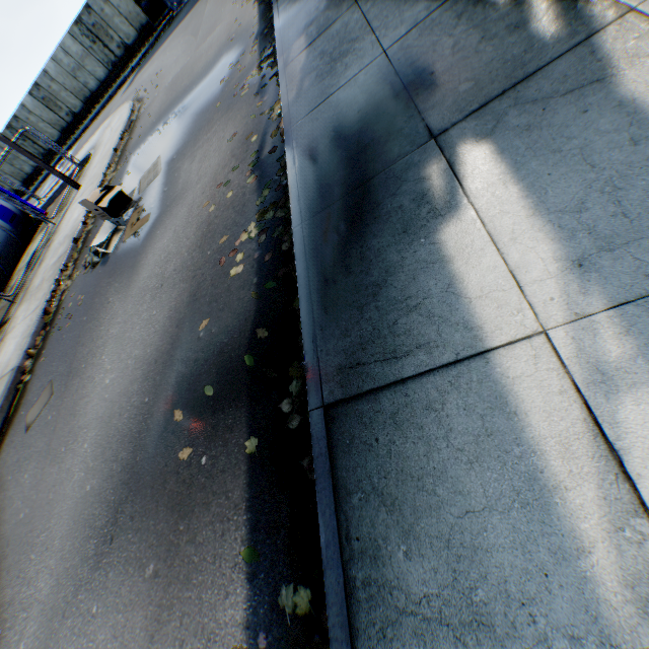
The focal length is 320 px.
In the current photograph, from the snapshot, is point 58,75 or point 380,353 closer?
point 380,353

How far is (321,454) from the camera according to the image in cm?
204

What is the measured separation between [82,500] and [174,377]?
181cm

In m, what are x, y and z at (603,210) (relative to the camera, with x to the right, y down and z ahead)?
(1.46, -0.60, 1.70)

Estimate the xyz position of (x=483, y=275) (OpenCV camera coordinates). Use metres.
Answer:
(0.94, -0.29, 1.93)

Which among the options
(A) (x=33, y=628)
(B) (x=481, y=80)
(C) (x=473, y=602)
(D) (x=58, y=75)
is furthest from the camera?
(D) (x=58, y=75)

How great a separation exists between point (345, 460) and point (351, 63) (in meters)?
4.54

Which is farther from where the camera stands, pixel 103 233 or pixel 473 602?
pixel 103 233

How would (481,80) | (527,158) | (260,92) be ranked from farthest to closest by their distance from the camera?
1. (260,92)
2. (481,80)
3. (527,158)

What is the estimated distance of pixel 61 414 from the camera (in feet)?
17.0

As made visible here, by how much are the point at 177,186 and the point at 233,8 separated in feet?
29.8

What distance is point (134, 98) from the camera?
16.2 meters

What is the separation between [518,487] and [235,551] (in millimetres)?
1981

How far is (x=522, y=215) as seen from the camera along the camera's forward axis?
1940 millimetres

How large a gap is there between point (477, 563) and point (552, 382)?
34.3 inches

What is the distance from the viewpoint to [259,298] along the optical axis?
3.41m

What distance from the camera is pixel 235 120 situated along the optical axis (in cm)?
620

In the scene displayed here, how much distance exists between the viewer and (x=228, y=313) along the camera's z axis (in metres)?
3.65

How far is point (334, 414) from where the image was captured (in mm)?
2115

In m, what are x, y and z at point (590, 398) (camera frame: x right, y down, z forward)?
(1.16, 0.32, 1.42)

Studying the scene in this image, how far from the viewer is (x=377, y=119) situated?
10.5ft

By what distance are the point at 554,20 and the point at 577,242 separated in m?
2.01
